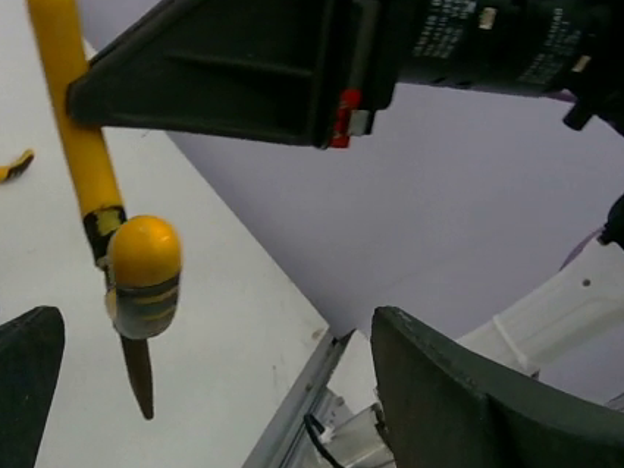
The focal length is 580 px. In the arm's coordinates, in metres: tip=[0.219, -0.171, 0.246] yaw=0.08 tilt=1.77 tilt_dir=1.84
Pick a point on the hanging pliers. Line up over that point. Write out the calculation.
Hanging pliers: at (103, 210)
Where the gripper would land: below the image
Gap right in the image ≈ -0.031 m
Gap up in the image ≈ 0.047 m
Image right, in the arm's axes = (cos(yaw), sin(yaw)) = (cos(0.08), sin(0.08)) = (0.997, 0.080)
Image up, in the arm's axes = (-sin(yaw), cos(yaw)) = (-0.080, 0.997)
Move = gap right × image right + gap up × image up = -0.031 × (0.997, 0.080) + 0.047 × (-0.080, 0.997) = (-0.035, 0.044) m
Goal = tip + move = (0.219, -0.171) + (-0.035, 0.044) = (0.184, -0.127) m
Distance to move = √((-0.035)² + 0.044²) = 0.056 m
Lined up to begin with (within 0.02 m)? 0.056 ≥ 0.02, so no
